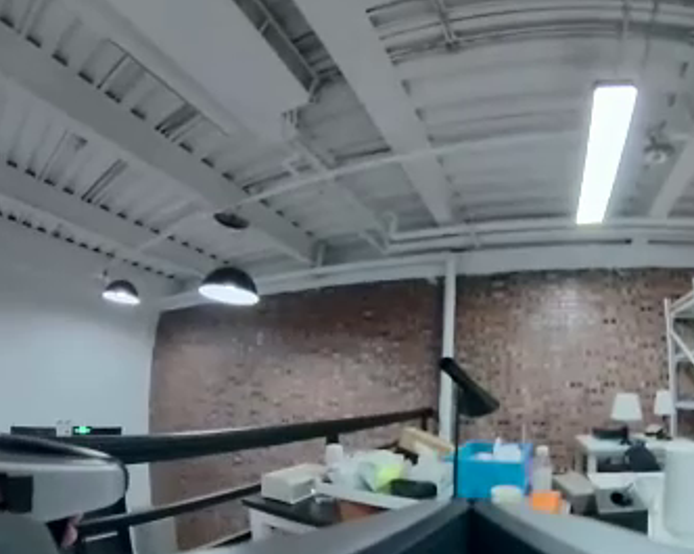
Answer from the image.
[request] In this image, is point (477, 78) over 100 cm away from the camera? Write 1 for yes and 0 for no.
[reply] 1
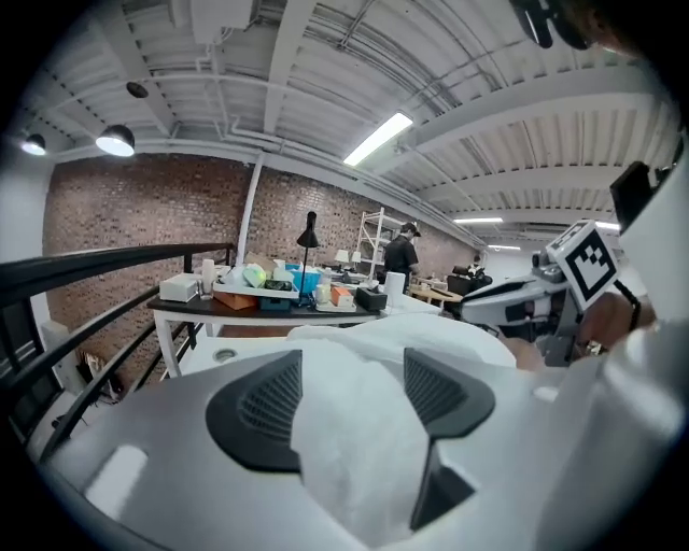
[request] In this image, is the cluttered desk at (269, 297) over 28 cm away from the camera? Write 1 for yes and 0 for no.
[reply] 1
